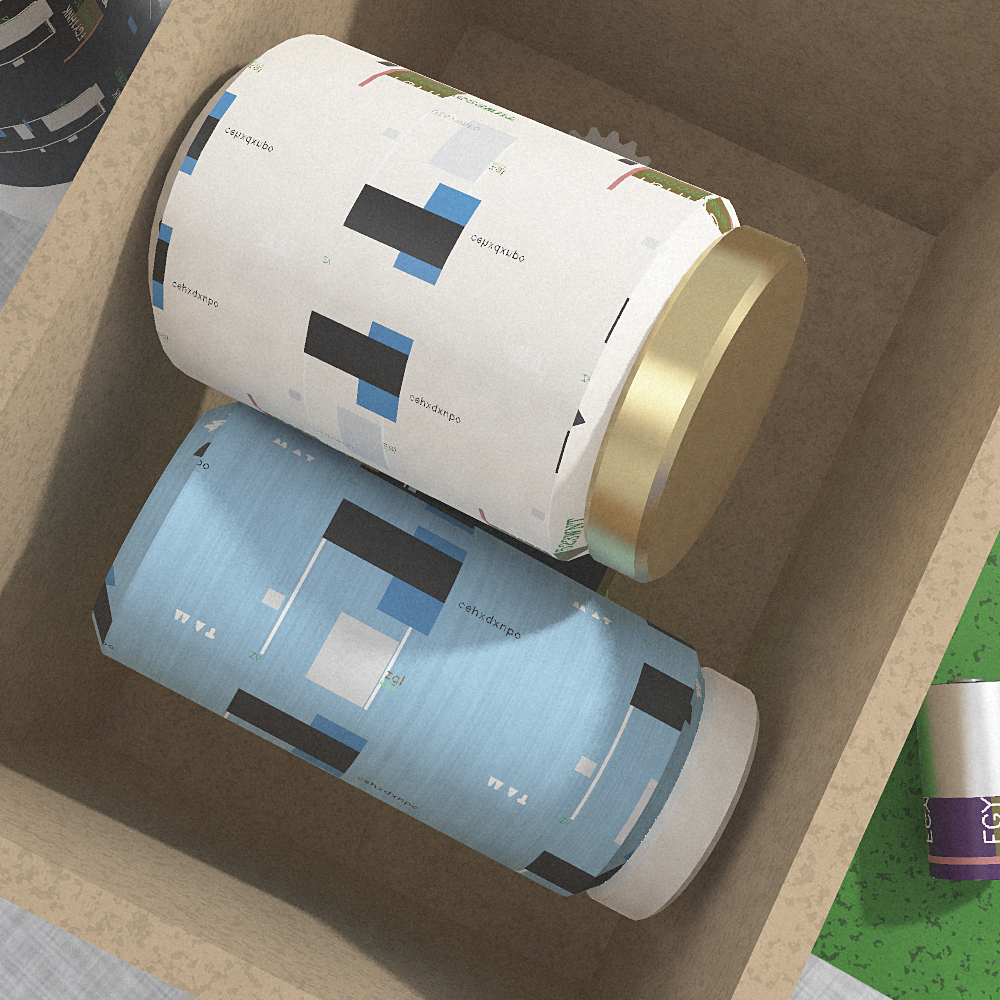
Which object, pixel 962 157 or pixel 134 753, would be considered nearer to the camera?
pixel 962 157

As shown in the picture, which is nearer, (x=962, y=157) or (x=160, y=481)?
(x=160, y=481)

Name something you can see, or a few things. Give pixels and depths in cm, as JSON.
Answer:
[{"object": "battery", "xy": [961, 778], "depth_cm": 49.5}]

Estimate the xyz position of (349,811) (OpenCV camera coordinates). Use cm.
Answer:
(-4.9, 10.2, 52.1)

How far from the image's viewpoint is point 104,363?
1.193 feet

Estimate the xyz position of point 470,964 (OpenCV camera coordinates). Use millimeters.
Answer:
(-8, 129, 439)

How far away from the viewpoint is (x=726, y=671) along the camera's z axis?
0.528 metres

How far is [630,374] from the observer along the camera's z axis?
0.307m

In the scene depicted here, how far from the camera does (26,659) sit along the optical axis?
16.18 inches

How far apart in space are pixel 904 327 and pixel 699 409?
23.6cm

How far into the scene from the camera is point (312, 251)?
0.323 m

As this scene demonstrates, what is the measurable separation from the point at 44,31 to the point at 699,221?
0.206 metres

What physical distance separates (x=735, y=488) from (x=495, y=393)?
23.9 centimetres

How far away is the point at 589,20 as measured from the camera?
20.37 inches

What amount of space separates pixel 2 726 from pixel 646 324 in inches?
8.49

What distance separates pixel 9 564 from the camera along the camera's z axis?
0.365 meters

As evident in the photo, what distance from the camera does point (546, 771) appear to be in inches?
13.91

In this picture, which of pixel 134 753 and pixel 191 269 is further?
pixel 134 753
